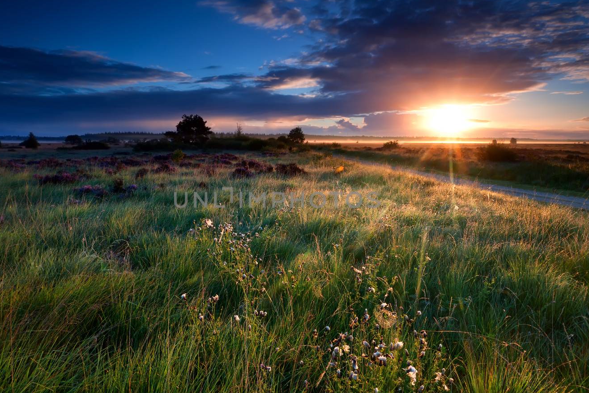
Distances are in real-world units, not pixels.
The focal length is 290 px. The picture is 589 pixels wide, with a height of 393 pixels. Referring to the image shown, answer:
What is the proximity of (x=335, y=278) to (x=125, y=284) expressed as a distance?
92.4 inches

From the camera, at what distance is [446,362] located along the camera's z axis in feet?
7.98

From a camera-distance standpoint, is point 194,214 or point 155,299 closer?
point 155,299

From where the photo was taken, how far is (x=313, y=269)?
3.76 meters

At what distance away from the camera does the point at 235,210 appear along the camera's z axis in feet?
22.7

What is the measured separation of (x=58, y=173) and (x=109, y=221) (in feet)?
30.4

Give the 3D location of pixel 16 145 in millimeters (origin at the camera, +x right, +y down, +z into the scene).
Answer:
(-43351, -7922, 42285)

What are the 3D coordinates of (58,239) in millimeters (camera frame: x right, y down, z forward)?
(-3735, 675, 4321)

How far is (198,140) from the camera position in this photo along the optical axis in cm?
4558

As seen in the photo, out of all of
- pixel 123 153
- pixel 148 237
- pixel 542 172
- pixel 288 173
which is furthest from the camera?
pixel 123 153

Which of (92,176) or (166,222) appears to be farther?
(92,176)

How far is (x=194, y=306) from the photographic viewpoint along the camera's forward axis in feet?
8.93

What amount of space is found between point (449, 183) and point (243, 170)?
34.0 feet

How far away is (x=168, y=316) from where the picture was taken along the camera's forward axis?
252cm

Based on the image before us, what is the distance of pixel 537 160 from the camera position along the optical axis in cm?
2416

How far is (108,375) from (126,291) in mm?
1116

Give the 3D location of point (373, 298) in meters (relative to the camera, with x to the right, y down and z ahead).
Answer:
(0.80, 1.05, 3.05)

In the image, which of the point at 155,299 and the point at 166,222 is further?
the point at 166,222

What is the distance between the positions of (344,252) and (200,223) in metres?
2.84

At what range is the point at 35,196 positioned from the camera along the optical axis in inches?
312

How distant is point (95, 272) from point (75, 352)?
1.45 metres

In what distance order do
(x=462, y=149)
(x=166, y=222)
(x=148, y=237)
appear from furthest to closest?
(x=462, y=149), (x=166, y=222), (x=148, y=237)

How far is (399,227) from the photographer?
6202mm
